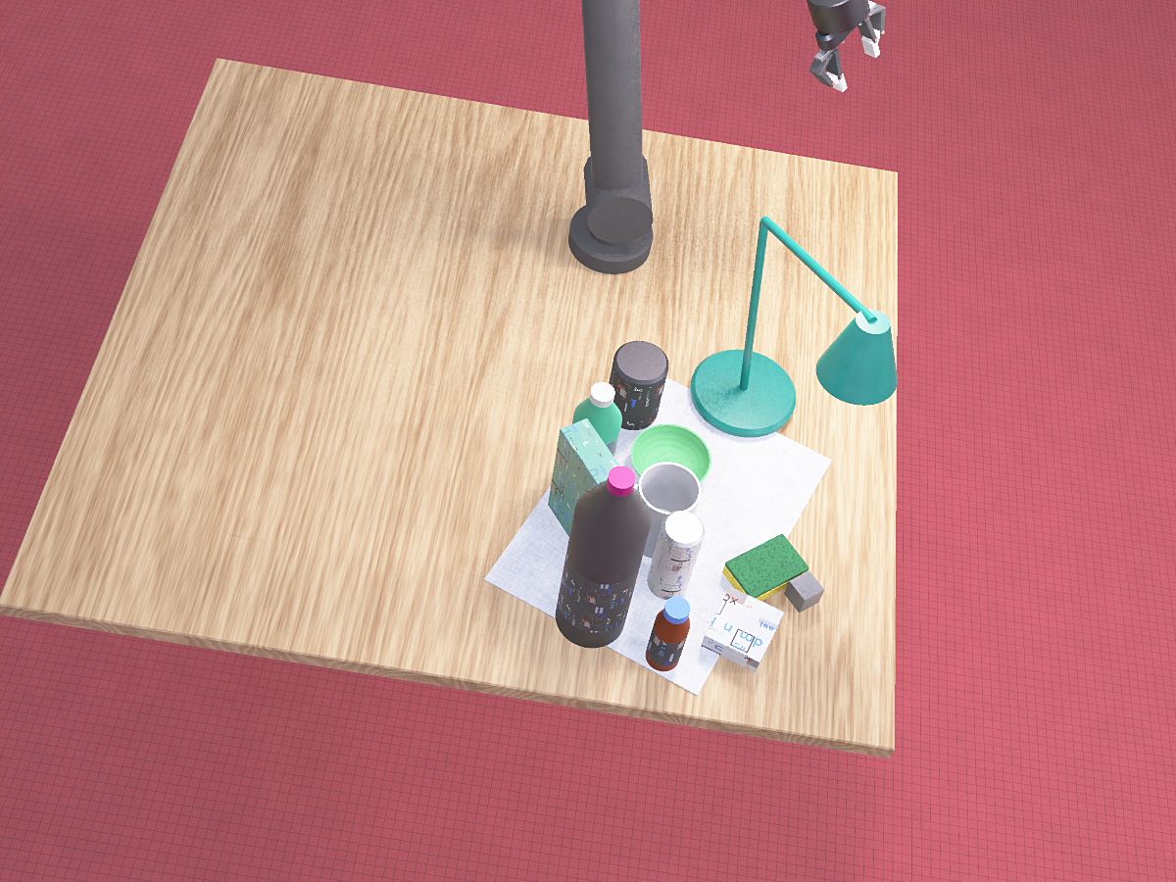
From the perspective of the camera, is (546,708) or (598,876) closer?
(598,876)

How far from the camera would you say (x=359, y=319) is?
2.172m

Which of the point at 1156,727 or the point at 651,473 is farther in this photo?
the point at 1156,727

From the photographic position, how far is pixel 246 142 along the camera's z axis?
7.703ft

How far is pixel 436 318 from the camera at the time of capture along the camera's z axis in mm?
2189

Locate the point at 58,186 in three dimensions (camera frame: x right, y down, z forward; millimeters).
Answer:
(-1053, -505, 3080)

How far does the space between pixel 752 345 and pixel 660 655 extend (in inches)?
18.39

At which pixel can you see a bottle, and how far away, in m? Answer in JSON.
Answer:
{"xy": [603, 561], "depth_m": 1.742}

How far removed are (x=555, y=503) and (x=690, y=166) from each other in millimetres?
695

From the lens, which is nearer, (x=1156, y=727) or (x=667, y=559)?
(x=667, y=559)

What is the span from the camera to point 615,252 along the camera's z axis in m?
2.252

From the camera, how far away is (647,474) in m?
1.951

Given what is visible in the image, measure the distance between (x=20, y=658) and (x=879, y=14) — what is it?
1.644 m

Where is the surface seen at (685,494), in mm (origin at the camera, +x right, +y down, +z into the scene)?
(125, 68, 1985)

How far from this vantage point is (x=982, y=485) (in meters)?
2.899

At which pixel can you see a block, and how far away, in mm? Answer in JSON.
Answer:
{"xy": [804, 591], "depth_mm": 1954}

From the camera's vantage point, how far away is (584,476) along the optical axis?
6.147ft

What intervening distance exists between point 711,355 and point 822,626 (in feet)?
1.427

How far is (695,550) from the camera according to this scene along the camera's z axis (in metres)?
1.869
